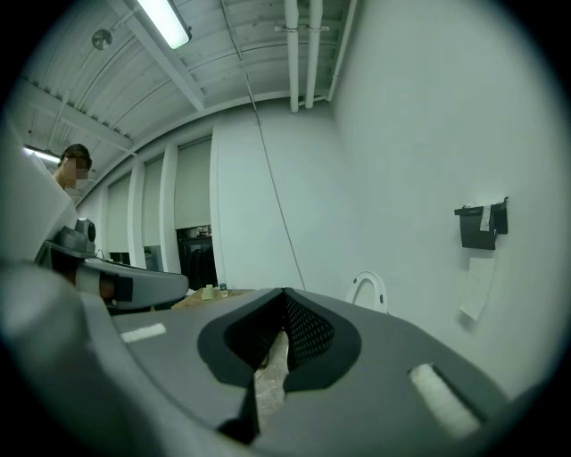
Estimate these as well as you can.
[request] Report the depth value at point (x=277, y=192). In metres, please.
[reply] 1.38
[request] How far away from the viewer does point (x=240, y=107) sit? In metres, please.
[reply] 1.47
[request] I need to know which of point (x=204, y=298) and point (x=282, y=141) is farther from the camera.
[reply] point (x=282, y=141)
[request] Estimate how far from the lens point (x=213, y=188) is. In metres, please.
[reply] 1.42
